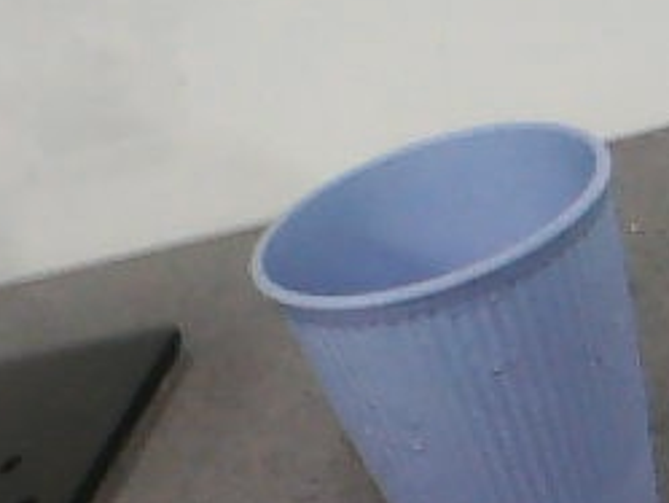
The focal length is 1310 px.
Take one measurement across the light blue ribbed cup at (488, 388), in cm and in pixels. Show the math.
True span ~ 6.7 cm
Edge pixels: (338, 412), (640, 364)
Span in the image = sqrt((640 - 338)**2 + (412 - 364)**2) = 306 px
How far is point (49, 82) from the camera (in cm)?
59.8
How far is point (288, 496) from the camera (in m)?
0.405
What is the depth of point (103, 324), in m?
0.565
